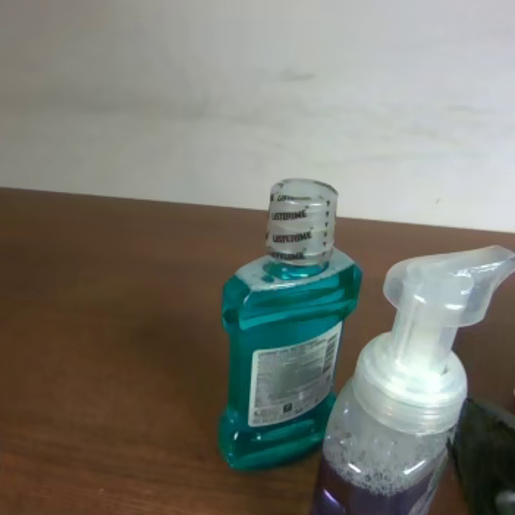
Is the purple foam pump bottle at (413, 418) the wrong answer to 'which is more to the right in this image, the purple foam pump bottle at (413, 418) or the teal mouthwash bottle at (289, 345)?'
no

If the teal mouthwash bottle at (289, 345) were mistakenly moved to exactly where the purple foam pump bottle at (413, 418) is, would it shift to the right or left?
right

